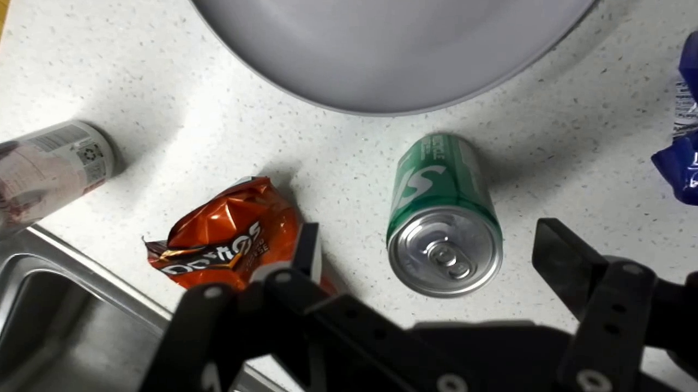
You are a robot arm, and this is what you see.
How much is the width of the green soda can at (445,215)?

About 5.3 centimeters.

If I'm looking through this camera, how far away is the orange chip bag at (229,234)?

About 27.5 centimeters.

